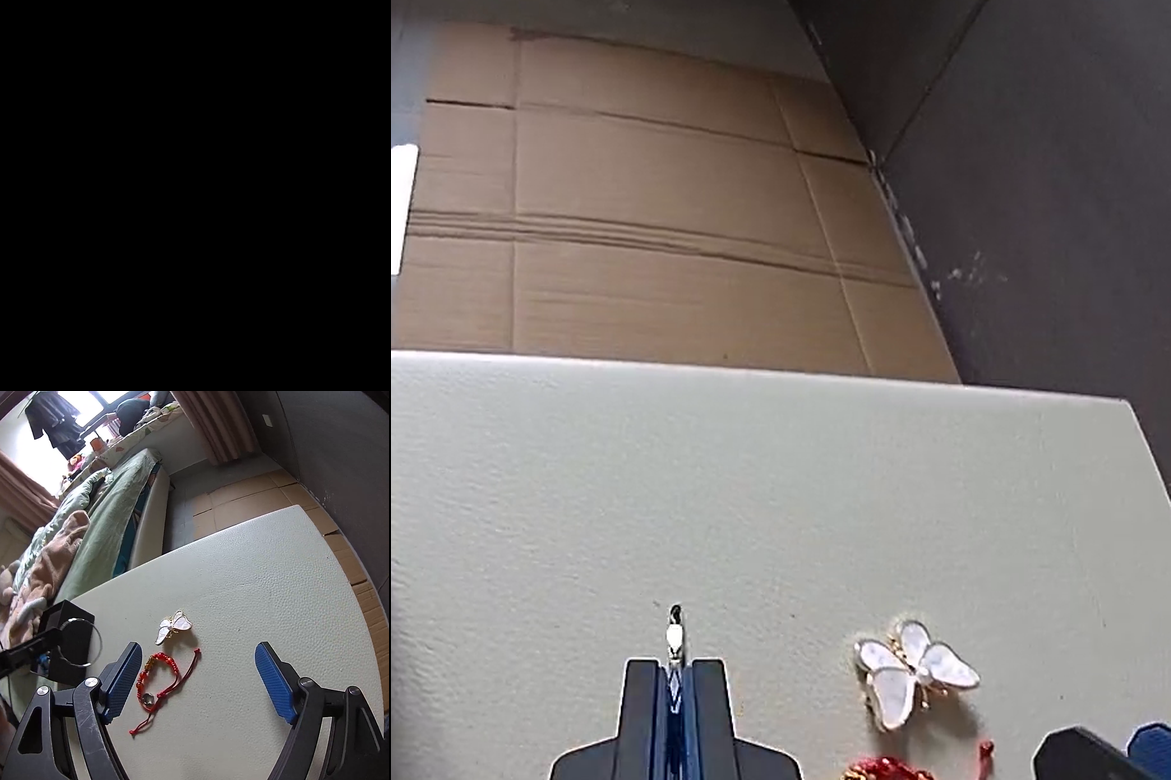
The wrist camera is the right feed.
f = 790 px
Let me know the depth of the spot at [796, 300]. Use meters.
Roughly 0.983 m from the viewpoint.
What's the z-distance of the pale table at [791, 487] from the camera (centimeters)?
About 25.1 cm.
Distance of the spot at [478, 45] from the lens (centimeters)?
It's 107.3 cm away.
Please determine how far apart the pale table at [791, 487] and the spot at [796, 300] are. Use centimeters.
Roughly 74.6 cm in a straight line.
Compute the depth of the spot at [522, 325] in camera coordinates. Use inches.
The depth is 31.4 in.
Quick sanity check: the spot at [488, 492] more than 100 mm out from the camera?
Yep
